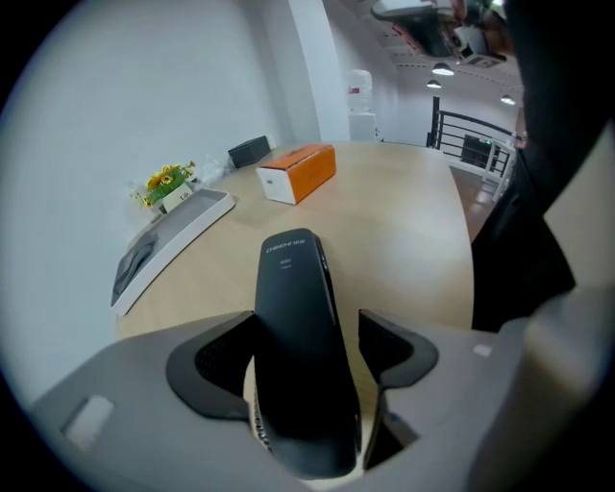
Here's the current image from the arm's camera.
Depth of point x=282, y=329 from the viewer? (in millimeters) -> Estimated at 99mm.
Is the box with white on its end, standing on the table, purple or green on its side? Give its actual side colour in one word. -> Orange
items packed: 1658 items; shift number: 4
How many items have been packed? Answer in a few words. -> 1658 items
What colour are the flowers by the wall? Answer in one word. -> Yellow
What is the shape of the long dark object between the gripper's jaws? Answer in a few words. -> A long rectangle with rounded corners
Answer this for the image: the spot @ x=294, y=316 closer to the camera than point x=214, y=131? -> yep
